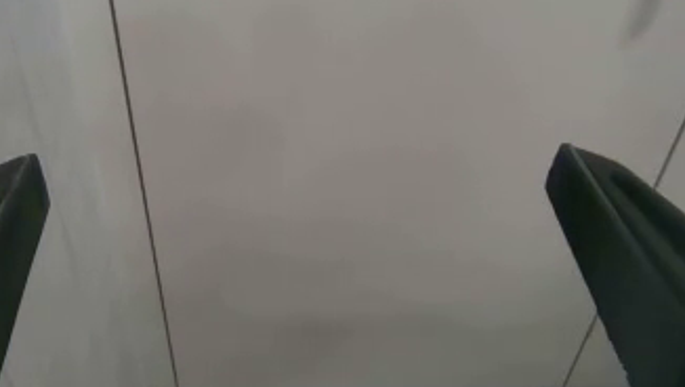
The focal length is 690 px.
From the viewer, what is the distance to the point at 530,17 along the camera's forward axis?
0.458m

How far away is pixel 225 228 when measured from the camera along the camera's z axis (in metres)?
0.548

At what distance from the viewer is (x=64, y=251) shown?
41.5 cm

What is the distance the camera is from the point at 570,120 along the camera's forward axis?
518 millimetres

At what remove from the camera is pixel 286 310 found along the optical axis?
2.050ft

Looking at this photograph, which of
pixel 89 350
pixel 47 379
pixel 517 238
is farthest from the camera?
pixel 517 238

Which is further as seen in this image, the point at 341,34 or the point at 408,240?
the point at 408,240

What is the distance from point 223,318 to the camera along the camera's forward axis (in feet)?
2.047

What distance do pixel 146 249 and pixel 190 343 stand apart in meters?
0.135

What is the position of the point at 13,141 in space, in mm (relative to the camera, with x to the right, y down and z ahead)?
(-164, -26, 324)

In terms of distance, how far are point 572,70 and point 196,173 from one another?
27.3 centimetres

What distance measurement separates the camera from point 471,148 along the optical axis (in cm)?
52.4

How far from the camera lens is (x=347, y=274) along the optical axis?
60.3 cm

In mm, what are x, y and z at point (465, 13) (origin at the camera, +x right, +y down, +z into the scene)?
(76, -114, 449)

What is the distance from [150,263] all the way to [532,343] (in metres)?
0.384

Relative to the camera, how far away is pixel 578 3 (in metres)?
0.456

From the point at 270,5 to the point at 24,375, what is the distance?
10.26 inches

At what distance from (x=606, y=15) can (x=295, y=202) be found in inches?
9.80

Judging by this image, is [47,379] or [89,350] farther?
[89,350]

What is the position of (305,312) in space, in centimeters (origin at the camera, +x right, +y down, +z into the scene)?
(-3.6, 10.9, 63.1)

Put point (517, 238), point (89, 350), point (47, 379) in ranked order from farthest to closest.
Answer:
point (517, 238) → point (89, 350) → point (47, 379)

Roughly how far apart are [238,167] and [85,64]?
0.443 ft

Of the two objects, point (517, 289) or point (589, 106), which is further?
point (517, 289)
